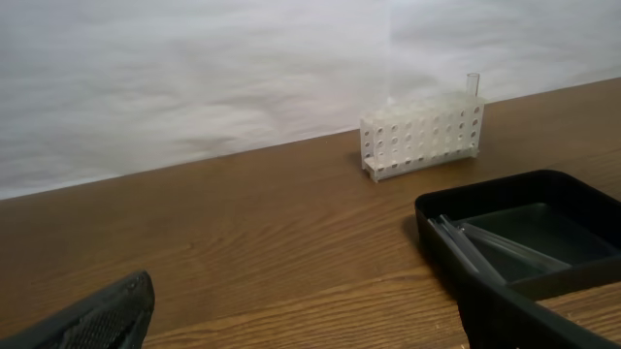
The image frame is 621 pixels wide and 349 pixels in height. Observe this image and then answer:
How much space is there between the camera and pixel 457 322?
265 millimetres

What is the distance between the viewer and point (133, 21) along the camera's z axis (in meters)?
0.504

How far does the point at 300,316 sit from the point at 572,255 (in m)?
0.276

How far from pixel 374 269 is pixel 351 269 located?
0.076 ft

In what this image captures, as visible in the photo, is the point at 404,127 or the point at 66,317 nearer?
the point at 66,317

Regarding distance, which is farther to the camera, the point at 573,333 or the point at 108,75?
the point at 108,75

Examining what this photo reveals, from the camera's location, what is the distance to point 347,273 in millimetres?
328

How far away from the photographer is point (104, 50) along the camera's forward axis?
517 mm

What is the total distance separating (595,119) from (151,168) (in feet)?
2.726

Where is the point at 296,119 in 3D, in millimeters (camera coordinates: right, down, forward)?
(-14, -111, 627)

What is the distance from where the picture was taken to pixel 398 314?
0.280m

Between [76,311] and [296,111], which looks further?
[296,111]

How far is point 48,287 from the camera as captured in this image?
1.220ft

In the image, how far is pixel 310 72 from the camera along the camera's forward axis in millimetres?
588

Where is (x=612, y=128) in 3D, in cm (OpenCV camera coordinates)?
(51.7, -7.9, 52.2)

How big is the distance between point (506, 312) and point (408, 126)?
0.405 metres

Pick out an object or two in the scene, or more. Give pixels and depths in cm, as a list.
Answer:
- black tray (486, 190): 36.3 cm
- white rack (423, 138): 46.8 cm

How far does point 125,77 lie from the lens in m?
0.539
